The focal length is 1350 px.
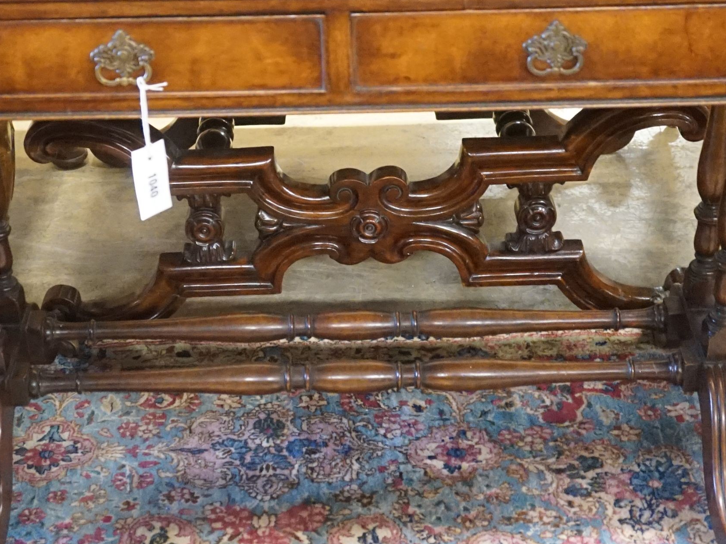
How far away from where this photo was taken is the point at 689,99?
1831mm

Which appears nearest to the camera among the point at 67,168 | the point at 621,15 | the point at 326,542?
the point at 621,15

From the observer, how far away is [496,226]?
322 centimetres

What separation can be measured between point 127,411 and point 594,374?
2.97ft

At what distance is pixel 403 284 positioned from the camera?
3.05 m

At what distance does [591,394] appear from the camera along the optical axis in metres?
2.67

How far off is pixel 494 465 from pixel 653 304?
17.8 inches

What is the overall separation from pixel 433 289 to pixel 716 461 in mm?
897

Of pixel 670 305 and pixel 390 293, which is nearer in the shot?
pixel 670 305

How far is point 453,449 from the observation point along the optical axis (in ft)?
8.25

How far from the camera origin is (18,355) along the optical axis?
2.37 m

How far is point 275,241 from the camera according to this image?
2.48 m

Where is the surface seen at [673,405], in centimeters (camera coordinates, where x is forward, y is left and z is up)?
(262, -59, -25)

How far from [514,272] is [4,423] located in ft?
3.26

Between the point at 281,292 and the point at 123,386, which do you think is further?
the point at 281,292

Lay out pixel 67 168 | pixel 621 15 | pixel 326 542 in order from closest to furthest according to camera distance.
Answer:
pixel 621 15, pixel 326 542, pixel 67 168

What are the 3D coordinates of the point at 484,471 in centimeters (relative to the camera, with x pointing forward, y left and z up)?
(246, -22, -36)

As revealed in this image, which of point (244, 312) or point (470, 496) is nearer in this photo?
point (470, 496)

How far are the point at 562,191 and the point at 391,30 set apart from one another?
165cm

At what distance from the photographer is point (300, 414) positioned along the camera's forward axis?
262 centimetres

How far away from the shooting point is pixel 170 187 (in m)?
2.36

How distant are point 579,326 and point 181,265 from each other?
0.75 m

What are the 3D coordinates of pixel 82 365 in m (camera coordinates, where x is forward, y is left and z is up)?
(2.76, 0.58, -0.19)
